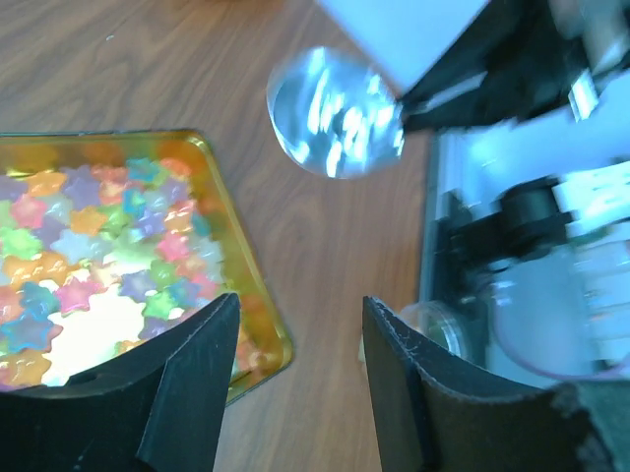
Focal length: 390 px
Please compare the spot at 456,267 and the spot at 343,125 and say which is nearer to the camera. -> The spot at 456,267 and the spot at 343,125 differ in depth, and the closer of them is the spot at 343,125.
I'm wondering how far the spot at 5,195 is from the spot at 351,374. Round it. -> The real-world distance between the spot at 351,374 and the spot at 5,195 is approximately 0.29 m.
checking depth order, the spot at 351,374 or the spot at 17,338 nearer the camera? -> Weighing the spot at 351,374 against the spot at 17,338 for camera distance, the nearer is the spot at 17,338.
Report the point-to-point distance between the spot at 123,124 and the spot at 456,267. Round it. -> The estimated distance from the spot at 456,267 to the spot at 123,124 is 0.42 m.
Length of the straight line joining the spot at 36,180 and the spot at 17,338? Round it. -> The spot at 17,338 lies at a distance from the spot at 36,180 of about 0.09 m.
